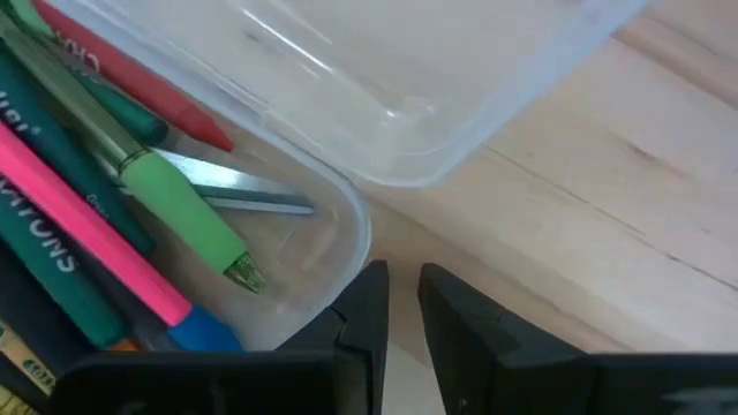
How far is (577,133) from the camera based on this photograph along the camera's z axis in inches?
4.44

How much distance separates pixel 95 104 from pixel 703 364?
0.464 ft

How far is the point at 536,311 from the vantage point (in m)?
0.11

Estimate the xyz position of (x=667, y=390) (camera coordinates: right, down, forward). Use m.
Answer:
(0.029, 0.018, 0.036)

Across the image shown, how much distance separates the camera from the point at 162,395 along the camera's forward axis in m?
0.04

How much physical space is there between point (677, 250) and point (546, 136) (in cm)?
5.1

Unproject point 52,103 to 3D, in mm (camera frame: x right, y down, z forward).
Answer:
(-92, -31, 107)

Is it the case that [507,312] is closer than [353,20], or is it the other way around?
[507,312]

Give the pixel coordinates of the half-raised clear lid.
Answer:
[381,81]

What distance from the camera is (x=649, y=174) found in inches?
4.38

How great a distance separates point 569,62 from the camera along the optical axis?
0.372 feet

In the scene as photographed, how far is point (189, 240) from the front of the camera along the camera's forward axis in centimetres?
10.8

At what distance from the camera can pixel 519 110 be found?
0.11 meters

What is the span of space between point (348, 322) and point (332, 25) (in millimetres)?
95

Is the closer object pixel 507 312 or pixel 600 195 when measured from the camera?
pixel 507 312

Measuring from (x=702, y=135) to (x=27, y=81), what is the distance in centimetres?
19.7

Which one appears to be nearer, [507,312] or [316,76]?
[507,312]

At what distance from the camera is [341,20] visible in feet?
0.39
